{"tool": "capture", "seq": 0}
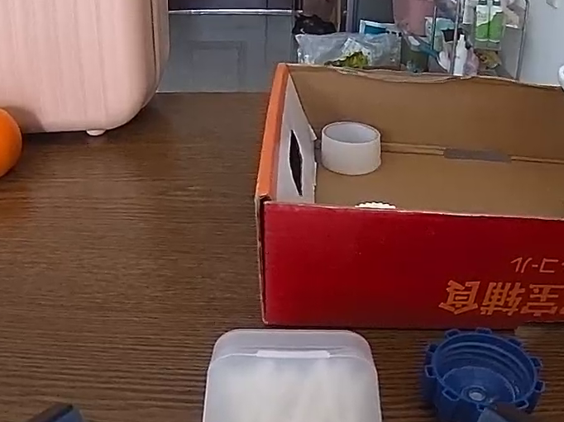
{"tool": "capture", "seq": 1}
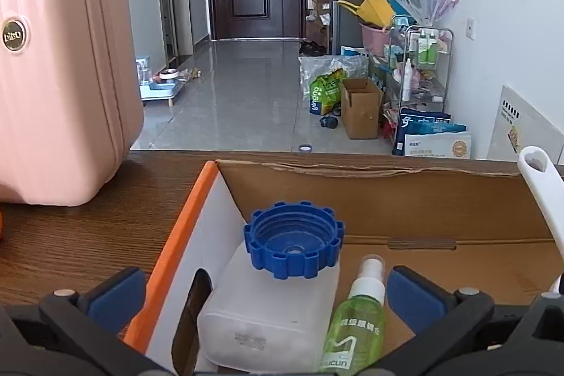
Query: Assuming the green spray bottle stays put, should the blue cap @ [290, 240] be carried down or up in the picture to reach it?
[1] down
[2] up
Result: [1] down
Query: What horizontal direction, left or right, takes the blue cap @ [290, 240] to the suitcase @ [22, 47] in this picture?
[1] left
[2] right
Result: [1] left
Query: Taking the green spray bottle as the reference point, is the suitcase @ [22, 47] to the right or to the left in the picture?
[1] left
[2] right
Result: [1] left
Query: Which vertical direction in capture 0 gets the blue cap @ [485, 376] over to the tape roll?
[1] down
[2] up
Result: [2] up
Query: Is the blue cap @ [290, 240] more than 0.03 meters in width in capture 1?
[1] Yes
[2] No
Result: [1] Yes
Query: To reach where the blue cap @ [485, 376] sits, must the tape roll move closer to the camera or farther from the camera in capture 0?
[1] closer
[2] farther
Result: [1] closer
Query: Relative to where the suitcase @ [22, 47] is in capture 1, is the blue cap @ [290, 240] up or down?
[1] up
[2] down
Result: [2] down
